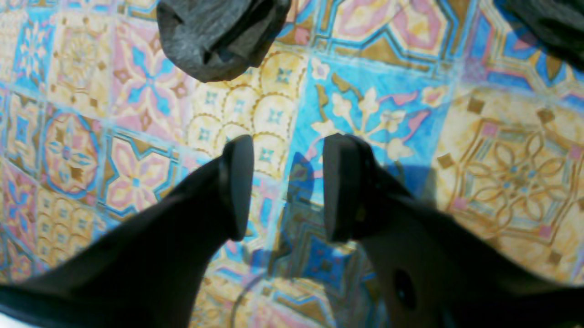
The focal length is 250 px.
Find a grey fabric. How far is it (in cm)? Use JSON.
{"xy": [217, 32], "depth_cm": 16.2}
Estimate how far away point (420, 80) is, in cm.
16.4
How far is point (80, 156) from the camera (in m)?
0.255
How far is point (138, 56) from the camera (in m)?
0.225
